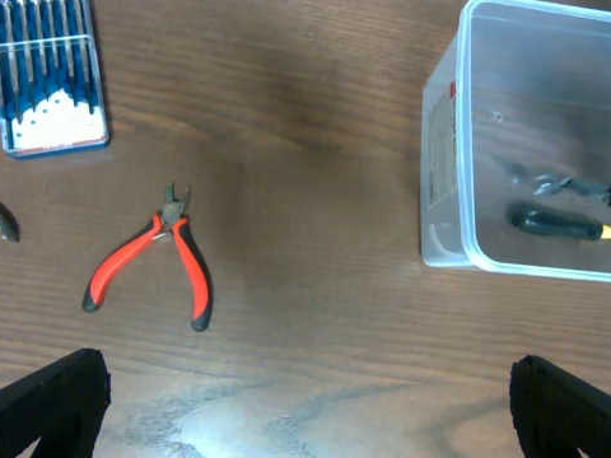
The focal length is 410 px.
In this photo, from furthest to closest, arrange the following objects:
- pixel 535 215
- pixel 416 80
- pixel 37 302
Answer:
pixel 416 80, pixel 535 215, pixel 37 302

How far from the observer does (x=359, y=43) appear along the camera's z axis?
14.19 inches

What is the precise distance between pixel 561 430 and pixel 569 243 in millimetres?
325

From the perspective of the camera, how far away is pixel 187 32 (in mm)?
344

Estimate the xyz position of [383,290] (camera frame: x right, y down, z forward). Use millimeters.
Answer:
(61, 48, 322)

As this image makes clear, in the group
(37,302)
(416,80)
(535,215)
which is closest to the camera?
(37,302)

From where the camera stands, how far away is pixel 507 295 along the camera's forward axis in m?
0.333

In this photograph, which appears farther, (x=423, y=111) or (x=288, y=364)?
(x=423, y=111)

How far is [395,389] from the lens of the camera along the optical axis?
309 mm

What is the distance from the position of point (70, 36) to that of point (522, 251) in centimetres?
40.2

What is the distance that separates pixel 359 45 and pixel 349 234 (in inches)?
6.66

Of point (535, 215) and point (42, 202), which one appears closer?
point (42, 202)

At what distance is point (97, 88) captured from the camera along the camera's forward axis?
319 mm

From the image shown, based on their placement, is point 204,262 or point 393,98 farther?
point 393,98

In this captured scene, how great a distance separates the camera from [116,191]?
1.025 ft

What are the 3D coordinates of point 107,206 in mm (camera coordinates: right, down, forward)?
(-148, -17, 310)

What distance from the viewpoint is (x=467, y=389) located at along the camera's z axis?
315mm

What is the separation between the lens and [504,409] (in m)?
0.315

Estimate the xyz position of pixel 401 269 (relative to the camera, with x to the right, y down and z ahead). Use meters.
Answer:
(0.076, 0.032, 0.327)

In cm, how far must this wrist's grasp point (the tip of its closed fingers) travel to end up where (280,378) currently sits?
22.0

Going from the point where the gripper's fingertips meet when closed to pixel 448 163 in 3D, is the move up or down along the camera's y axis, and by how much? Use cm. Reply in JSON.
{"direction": "up", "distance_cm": 7.6}

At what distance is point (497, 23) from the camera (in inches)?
10.99

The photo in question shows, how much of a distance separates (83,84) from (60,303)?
0.545ft

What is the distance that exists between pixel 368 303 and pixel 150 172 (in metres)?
0.195

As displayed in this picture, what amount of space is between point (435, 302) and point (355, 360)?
0.258 ft

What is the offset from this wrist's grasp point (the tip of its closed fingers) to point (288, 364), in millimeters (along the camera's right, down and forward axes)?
(-13, 66, 208)

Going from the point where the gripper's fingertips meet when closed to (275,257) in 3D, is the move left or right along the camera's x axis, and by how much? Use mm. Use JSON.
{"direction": "left", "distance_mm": 23}
